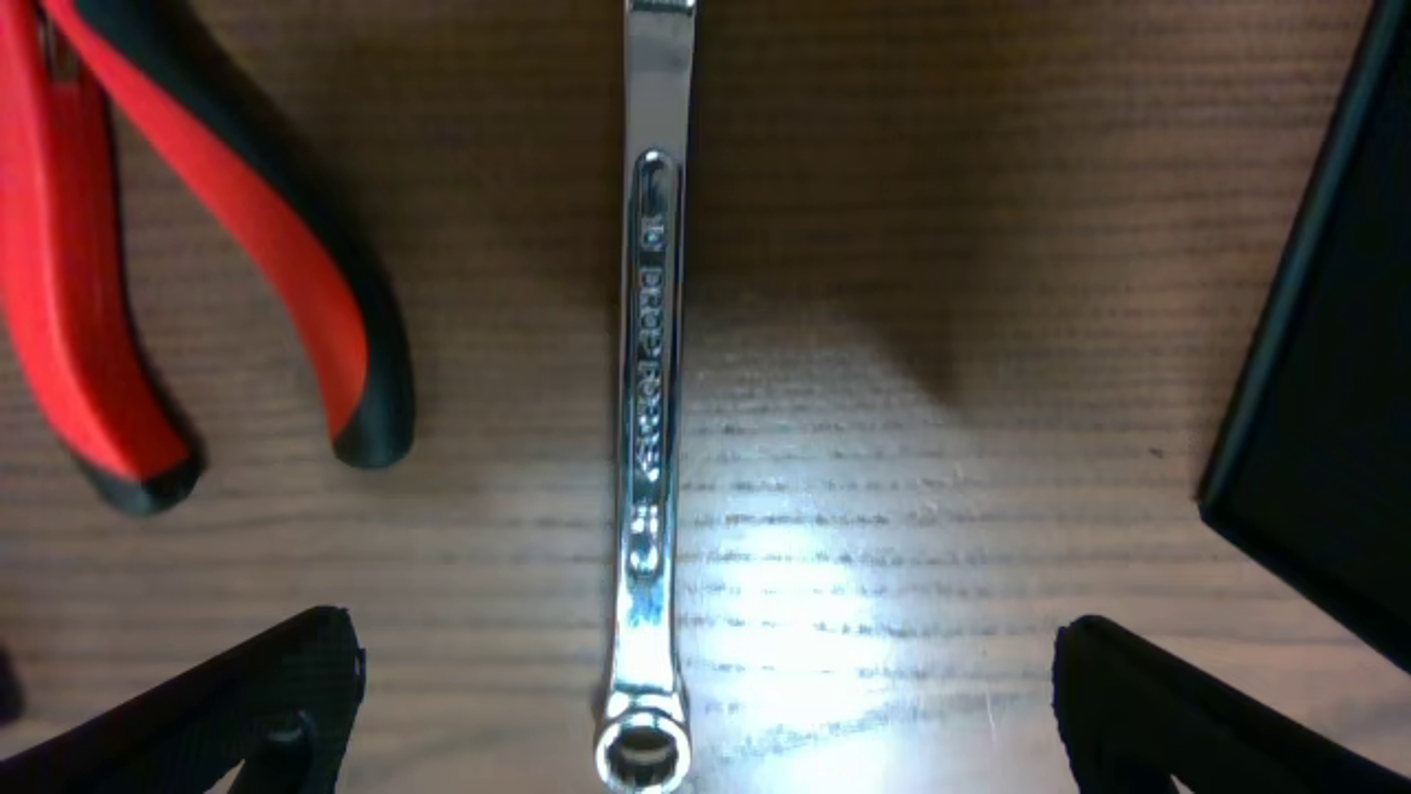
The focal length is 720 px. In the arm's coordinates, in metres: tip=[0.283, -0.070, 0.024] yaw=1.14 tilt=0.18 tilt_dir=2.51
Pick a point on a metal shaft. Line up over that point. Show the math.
Metal shaft: at (644, 737)
Where the gripper would land: (698, 530)
Offset right in the image ≈ -0.010 m
Offset up in the image ≈ -0.041 m
Image right, in the arm's axes = (cos(yaw), sin(yaw)) = (cos(1.14), sin(1.14)) = (0.418, 0.909)
Image up, in the arm's axes = (-sin(yaw), cos(yaw)) = (-0.909, 0.418)
Move = offset right × image right + offset up × image up = -0.010 × (0.418, 0.909) + (-0.041) × (-0.909, 0.418) = (0.033, -0.026) m
New position = tip + move = (0.283, -0.070) + (0.033, -0.026) = (0.316, -0.096) m
Length of the move = √(0.033² + (-0.026)²) = 0.042 m
Lined up before moving (within 0.02 m)? 0.042 ≥ 0.02, so no
